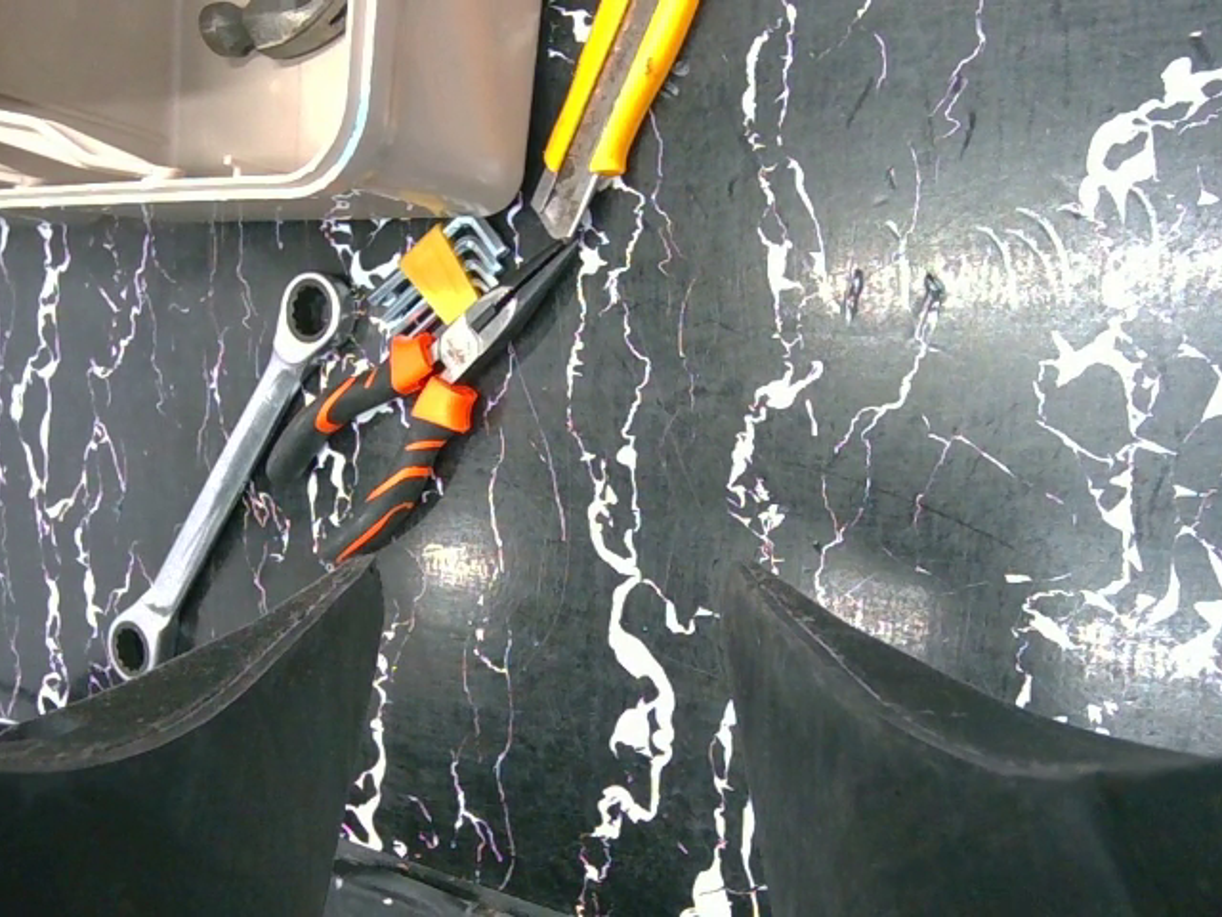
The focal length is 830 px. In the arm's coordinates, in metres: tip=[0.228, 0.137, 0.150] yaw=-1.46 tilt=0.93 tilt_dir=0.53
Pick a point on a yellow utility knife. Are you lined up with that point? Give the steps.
Yellow utility knife: at (566, 190)
Where the gripper would land if lowered straight down: (735, 501)
Offset right in the image ≈ -0.054 m
Offset up in the image ≈ 0.105 m
Image right, in the arm's axes = (cos(yaw), sin(yaw)) = (cos(-1.46), sin(-1.46)) = (0.111, -0.994)
Image up, in the arm's axes = (-sin(yaw), cos(yaw)) = (0.994, 0.111)
Move = offset right × image right + offset up × image up = -0.054 × (0.111, -0.994) + 0.105 × (0.994, 0.111) = (0.098, 0.065) m
Target = tip + move = (0.228, 0.137) + (0.098, 0.065) = (0.326, 0.202) m
Length of the move = √(0.098² + 0.065²) = 0.118 m
Lined up (within 0.02 m)? 0.118 ≥ 0.02, so no
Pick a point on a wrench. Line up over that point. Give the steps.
Wrench: at (312, 319)
Where the gripper would land if lowered straight down: (735, 501)
Offset right in the image ≈ -0.181 m
Offset up in the image ≈ 0.070 m
Image right, in the arm's axes = (cos(yaw), sin(yaw)) = (cos(-1.46), sin(-1.46)) = (0.111, -0.994)
Image up, in the arm's axes = (-sin(yaw), cos(yaw)) = (0.994, 0.111)
Move = offset right × image right + offset up × image up = -0.181 × (0.111, -0.994) + 0.070 × (0.994, 0.111) = (0.049, 0.188) m
Target = tip + move = (0.228, 0.137) + (0.049, 0.188) = (0.277, 0.325) m
Length of the move = √(0.049² + 0.188²) = 0.194 m
Lined up before moving (within 0.02 m)? 0.194 ≥ 0.02, so no
